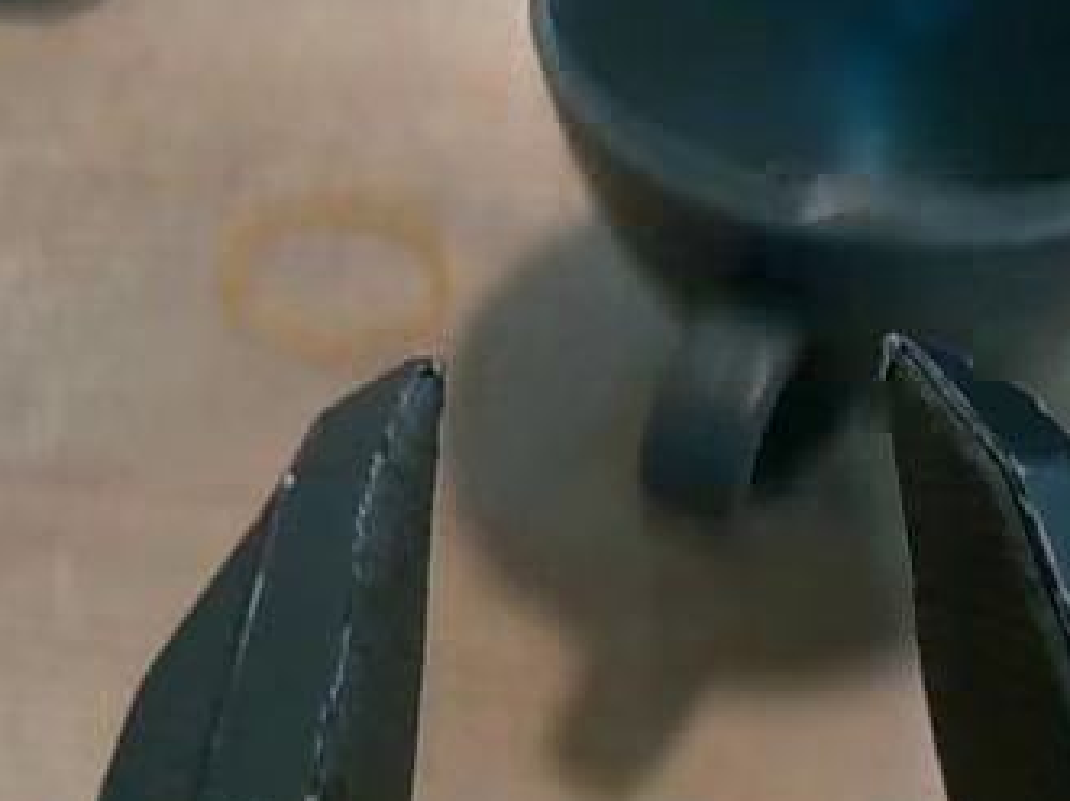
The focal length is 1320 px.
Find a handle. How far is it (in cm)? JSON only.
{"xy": [735, 418], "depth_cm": 13.8}
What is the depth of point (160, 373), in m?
0.222
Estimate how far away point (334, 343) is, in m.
0.220
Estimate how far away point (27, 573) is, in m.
0.196
